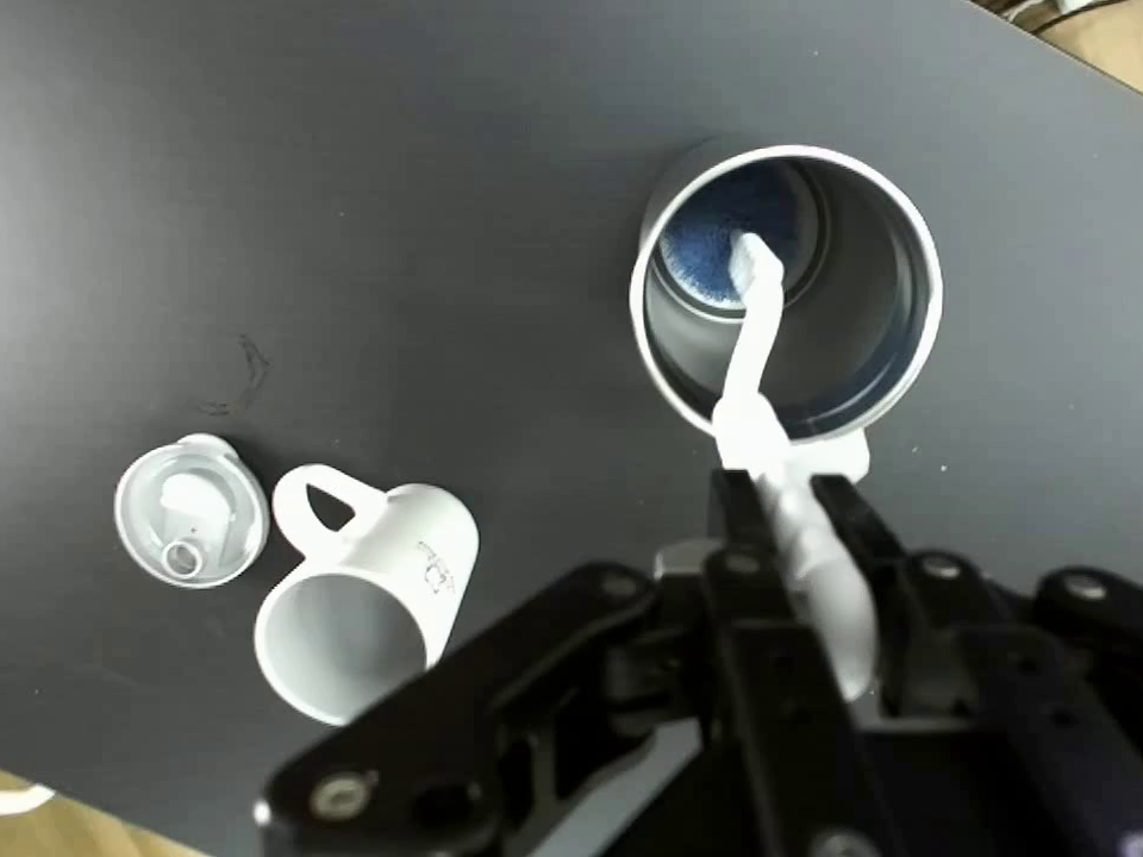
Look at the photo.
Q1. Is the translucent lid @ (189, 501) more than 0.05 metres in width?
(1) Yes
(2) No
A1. (1)

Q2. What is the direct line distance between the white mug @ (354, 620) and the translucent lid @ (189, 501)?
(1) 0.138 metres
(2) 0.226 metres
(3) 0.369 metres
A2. (1)

